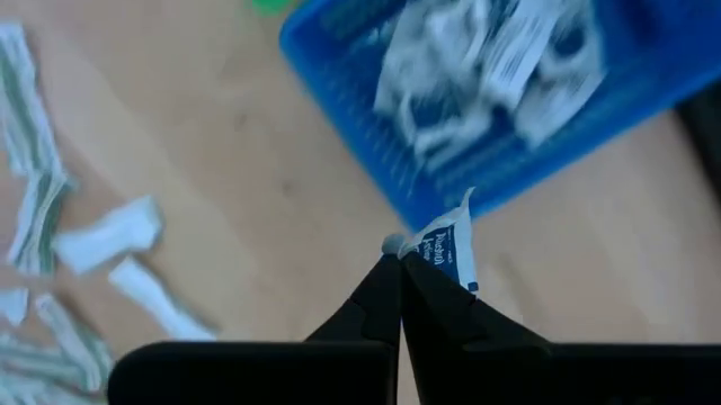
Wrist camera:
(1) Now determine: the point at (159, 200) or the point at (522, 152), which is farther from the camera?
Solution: the point at (159, 200)
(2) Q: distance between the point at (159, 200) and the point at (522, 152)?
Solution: 0.218 meters
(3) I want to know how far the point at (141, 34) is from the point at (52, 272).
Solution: 0.186 meters
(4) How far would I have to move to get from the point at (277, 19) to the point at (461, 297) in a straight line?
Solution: 0.181 meters
